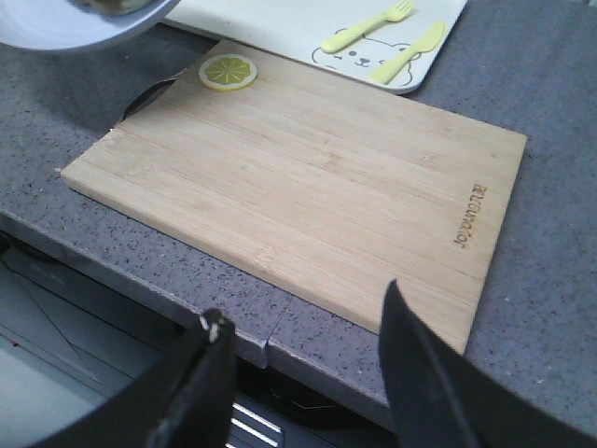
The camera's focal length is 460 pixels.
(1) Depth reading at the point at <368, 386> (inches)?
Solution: 11.3 inches
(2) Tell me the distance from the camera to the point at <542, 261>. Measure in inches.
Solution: 13.9 inches
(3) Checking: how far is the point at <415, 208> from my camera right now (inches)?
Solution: 14.1 inches
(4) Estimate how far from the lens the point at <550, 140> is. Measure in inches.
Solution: 17.5 inches
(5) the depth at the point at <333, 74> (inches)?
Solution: 18.7 inches
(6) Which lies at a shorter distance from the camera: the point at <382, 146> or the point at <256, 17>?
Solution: the point at <382, 146>
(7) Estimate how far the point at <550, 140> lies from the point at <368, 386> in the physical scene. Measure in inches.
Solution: 12.2 inches
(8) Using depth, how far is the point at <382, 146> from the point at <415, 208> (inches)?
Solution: 2.9 inches
